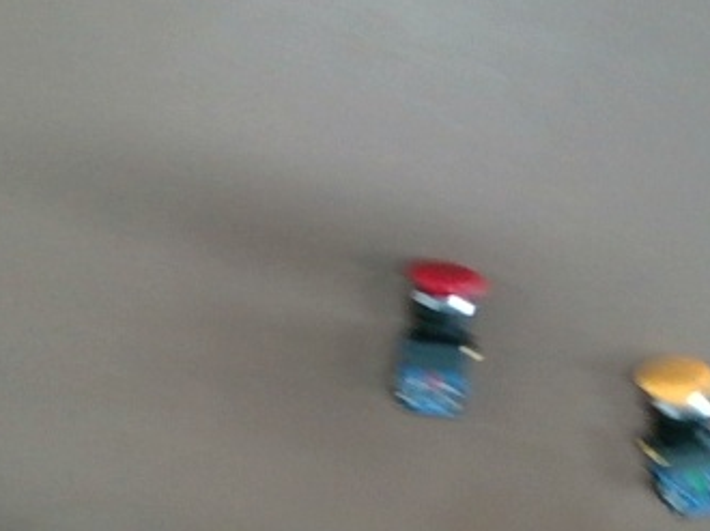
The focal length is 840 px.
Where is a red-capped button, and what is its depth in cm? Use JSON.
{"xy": [446, 280], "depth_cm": 43.1}
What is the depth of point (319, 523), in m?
0.494
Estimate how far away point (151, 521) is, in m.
0.497
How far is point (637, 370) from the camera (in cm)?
46.4
